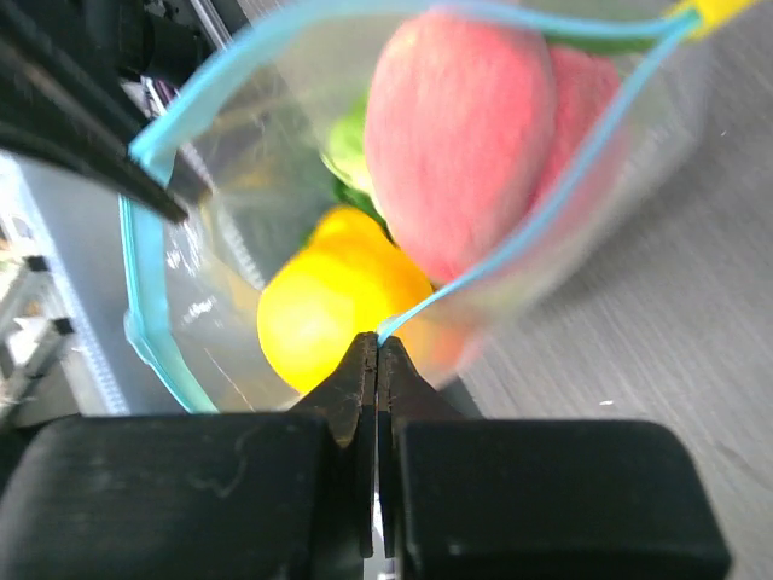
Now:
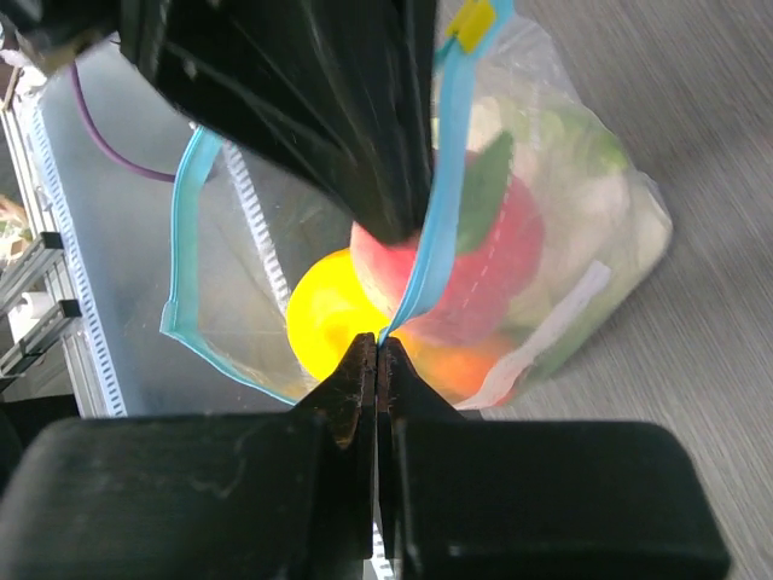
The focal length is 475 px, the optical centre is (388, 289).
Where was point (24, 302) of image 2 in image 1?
[20, 328]
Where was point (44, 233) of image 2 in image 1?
[27, 258]
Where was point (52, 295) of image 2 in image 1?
[44, 316]
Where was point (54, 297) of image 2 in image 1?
[47, 318]
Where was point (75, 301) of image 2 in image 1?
[67, 319]
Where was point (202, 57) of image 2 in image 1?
moved
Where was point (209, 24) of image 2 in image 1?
moved
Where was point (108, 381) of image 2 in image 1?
[107, 388]
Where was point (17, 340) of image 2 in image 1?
[18, 365]
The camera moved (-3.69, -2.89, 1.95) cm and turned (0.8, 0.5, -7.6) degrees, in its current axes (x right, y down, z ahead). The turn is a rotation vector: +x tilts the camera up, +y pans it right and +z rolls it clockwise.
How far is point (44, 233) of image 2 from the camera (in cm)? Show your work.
In image 1: (27, 258)
Lens distortion: small
With the camera's turn undone = (27, 258) rotated by (-0.8, -0.5, 7.6) degrees = (28, 216)
Disparity in y = 216 - 233 = -17 px
Pixels from centre = 216 - 289 = -73 px
Depth = (focal length * move down - pixels from centre * move ahead) / disparity = (475 * (-2.89) - (-73) * 1.95) / (-17) = (-1372.75 - (-142.35)) / (-17) = -1230.4 / (-17) = 72.4 cm
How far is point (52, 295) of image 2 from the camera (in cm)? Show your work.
In image 1: (44, 316)
Lens distortion: small
With the camera's turn undone = (44, 316) rotated by (-0.8, -0.5, 7.6) degrees = (37, 277)
Disparity in y = 277 - 295 = -18 px
Pixels from centre = 277 - 289 = -12 px
Depth = (focal length * move down - pixels from centre * move ahead) / disparity = (475 * (-2.89) - (-12) * 1.95) / (-18) = (-1372.75 - (-23.4)) / (-18) = -1349.35 / (-18) = 75.0 cm
